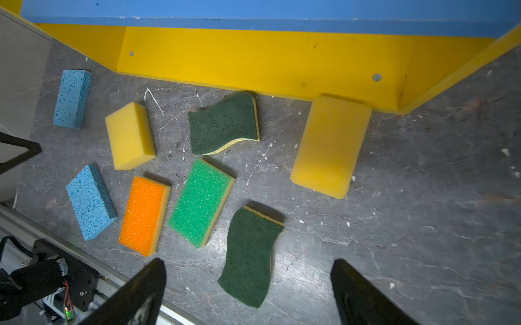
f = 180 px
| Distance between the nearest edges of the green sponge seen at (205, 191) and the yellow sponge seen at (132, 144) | 8.4 cm |
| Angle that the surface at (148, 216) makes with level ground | 4° |
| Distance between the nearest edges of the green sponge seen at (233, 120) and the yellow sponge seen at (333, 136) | 5.8 cm |
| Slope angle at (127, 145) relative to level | 1° |
